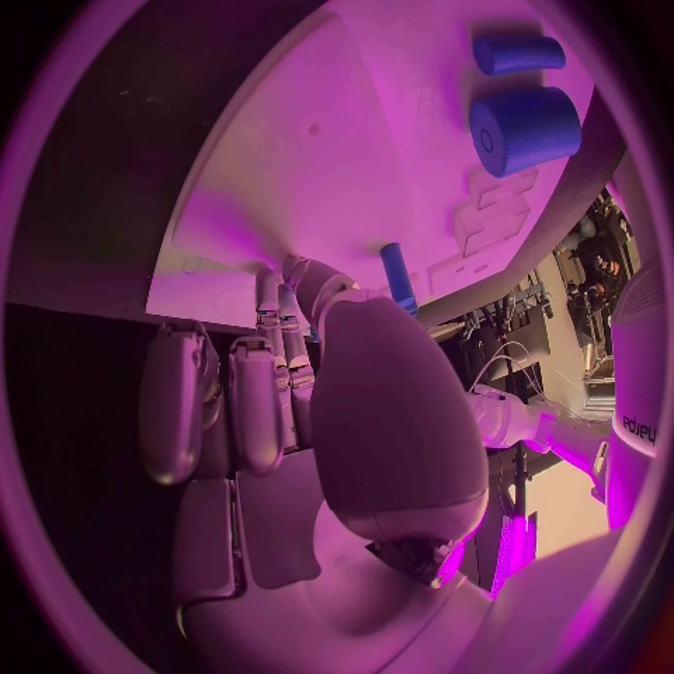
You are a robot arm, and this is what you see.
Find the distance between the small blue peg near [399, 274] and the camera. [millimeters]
It's roughly 126 mm from the lens.
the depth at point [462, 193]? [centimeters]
10.5 cm from the camera.
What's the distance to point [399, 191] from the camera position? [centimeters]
Somewhere near 10.1 cm.
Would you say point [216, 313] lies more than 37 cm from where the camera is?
no
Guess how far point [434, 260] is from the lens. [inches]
Close to 7.6 in.
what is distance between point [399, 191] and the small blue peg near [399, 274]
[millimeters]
Looks like 46 mm.
